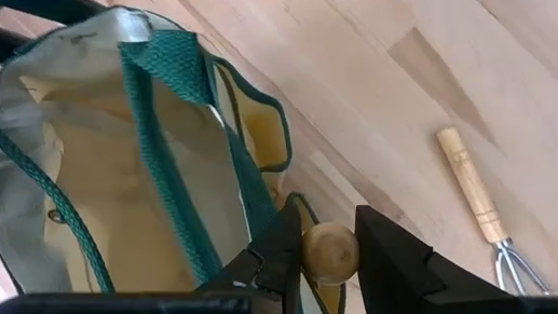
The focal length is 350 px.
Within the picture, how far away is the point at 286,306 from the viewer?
0.226ft

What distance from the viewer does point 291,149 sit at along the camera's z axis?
0.279 metres

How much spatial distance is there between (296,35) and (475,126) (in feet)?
0.530

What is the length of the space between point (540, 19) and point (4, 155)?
1.188 ft

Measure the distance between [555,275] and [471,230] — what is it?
7.4 centimetres

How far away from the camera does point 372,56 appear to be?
281mm

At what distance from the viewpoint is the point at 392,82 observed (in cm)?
27.8

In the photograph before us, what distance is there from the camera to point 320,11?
0.941ft

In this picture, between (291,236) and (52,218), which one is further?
(52,218)

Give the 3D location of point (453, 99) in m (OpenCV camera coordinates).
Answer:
(0.140, -0.046, 0.273)

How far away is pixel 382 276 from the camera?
78 mm

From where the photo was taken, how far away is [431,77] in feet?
0.904

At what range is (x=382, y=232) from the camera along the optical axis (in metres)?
0.083

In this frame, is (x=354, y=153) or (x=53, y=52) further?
(x=354, y=153)

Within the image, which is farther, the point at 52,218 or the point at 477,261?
the point at 477,261

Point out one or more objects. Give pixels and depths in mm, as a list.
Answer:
- wooden handle (329, 253): 88 mm

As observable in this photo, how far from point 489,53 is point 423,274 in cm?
27.5

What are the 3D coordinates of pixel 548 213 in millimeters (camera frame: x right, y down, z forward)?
(212, 44, 260)
